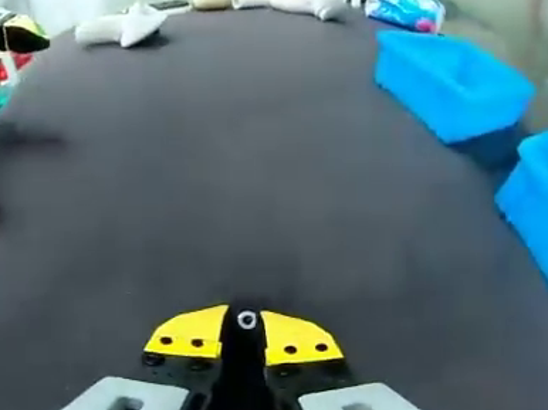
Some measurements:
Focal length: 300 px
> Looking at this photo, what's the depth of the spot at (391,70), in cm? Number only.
24.8
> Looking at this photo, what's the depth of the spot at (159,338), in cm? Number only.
8.1
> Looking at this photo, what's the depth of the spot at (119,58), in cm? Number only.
28.1
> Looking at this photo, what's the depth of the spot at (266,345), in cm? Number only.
8.6
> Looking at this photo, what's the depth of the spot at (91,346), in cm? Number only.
10.5
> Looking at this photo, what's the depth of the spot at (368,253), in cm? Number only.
15.1
